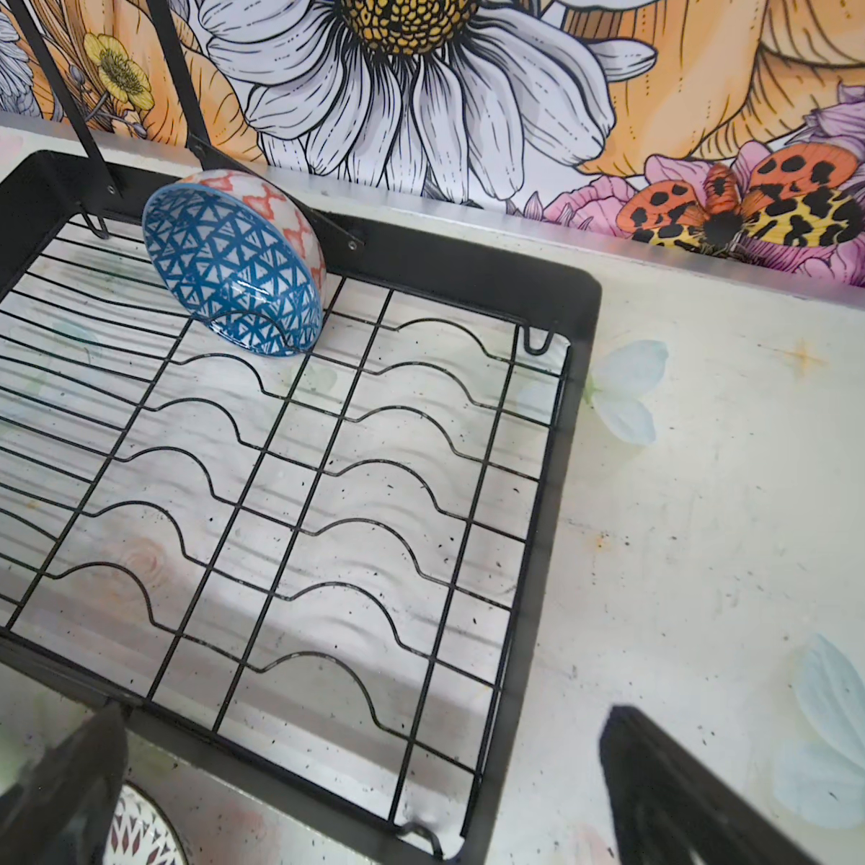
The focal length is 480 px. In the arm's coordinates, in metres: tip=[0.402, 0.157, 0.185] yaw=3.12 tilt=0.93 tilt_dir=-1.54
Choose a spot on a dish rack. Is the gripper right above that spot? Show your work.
Dish rack: pixel (435, 254)
Going straight down, the gripper lands at: (386, 722)
Offset right in the image ≈ 0.040 m
Offset up in the image ≈ 0.245 m
Image right, in the arm's axes = (cos(yaw), sin(yaw)) = (cos(3.12), sin(3.12)) = (-1.000, 0.022)
Image up, in the arm's axes = (-sin(yaw), cos(yaw)) = (-0.022, -1.000)
Move = offset right * image right + offset up * image up = 0.040 * (-1.000, 0.022) + 0.245 * (-0.022, -1.000) = (-0.045, -0.244) m
New position = tip + move = (0.402, 0.157) + (-0.045, -0.244) = (0.357, -0.087) m
Distance to move = sqrt((-0.045)^2 + (-0.244)^2) = 0.248 m
Lined up (within 0.02 m)? 0.248 >= 0.02, so no
